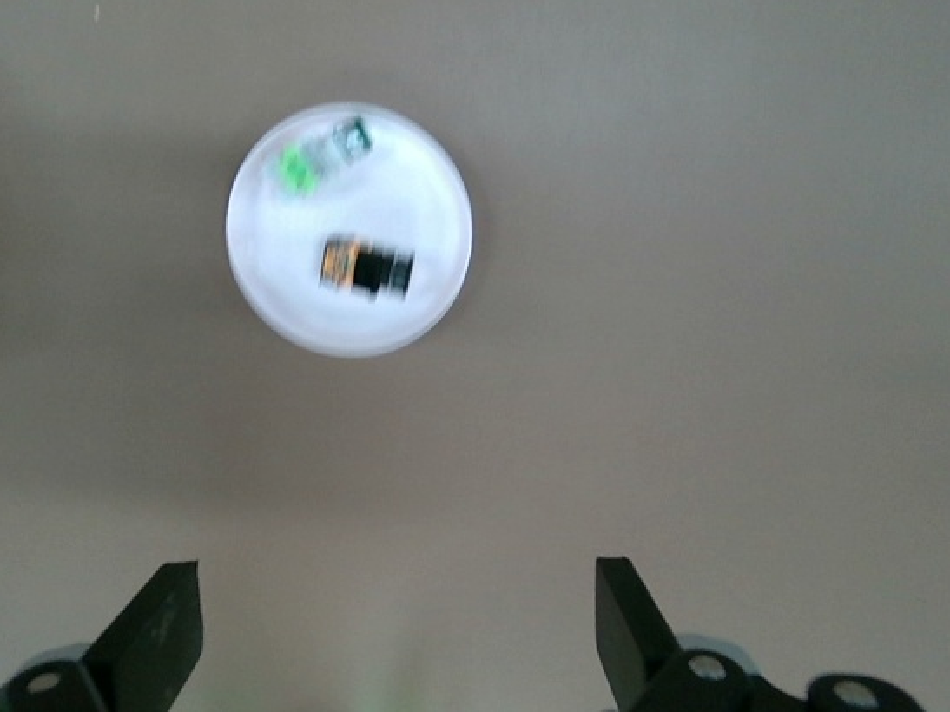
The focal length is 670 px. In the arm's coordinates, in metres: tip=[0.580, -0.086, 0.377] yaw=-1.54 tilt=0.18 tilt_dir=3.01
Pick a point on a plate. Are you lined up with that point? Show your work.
Plate: pixel (351, 212)
Where the gripper would land: (435, 267)
Offset right in the picture: about -0.064 m
Offset up in the picture: about 0.042 m
Picture right, in the arm's axes = (cos(yaw), sin(yaw)) = (cos(-1.54), sin(-1.54)) = (0.031, -1.000)
Picture up, in the arm's axes = (-sin(yaw), cos(yaw)) = (1.000, 0.031)
Move = offset right * picture right + offset up * picture up = -0.064 * (0.031, -1.000) + 0.042 * (1.000, 0.031) = (0.040, 0.065) m
Goal = tip + move = (0.580, -0.086) + (0.040, 0.065) = (0.620, -0.021) m
Length of the move = sqrt(0.040^2 + 0.065^2) = 0.076 m
Lined up (within 0.02 m)? 0.076 >= 0.02, so no
